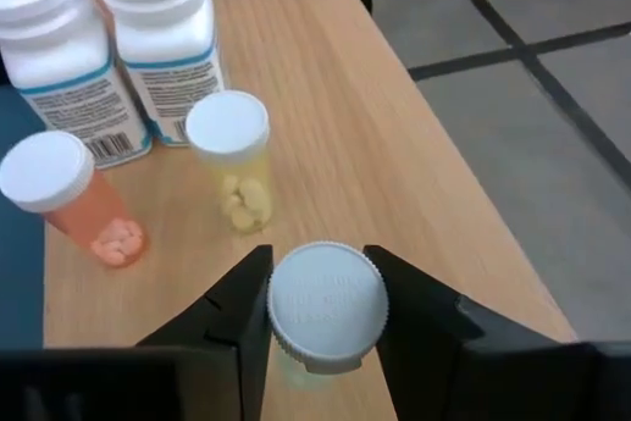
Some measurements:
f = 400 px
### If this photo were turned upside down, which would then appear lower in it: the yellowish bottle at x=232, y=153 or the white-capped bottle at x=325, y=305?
The yellowish bottle.

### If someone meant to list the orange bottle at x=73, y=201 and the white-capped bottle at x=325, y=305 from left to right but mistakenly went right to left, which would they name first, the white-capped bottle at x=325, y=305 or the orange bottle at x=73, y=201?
The white-capped bottle.

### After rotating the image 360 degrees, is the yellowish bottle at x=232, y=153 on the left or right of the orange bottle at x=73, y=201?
Right.

